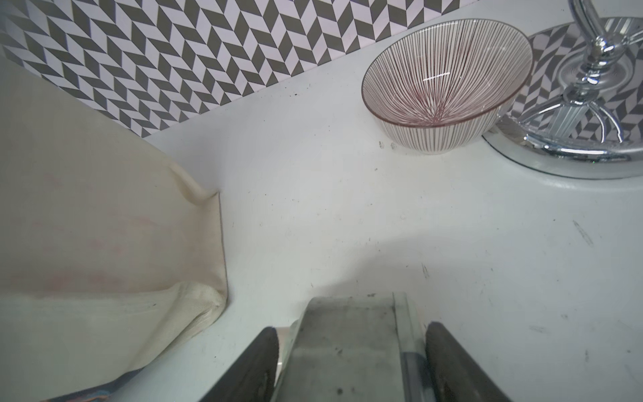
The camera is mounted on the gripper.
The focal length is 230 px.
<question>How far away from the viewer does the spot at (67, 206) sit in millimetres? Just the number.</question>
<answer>125</answer>
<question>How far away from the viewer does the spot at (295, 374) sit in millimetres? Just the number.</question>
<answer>75</answer>
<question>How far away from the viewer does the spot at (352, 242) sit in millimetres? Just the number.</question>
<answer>189</answer>
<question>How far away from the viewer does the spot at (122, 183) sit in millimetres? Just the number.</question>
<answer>158</answer>
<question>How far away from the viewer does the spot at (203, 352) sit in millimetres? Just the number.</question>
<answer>178</answer>
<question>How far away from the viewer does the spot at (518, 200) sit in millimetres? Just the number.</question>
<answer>166</answer>
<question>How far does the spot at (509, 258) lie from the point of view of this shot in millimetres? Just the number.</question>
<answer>150</answer>
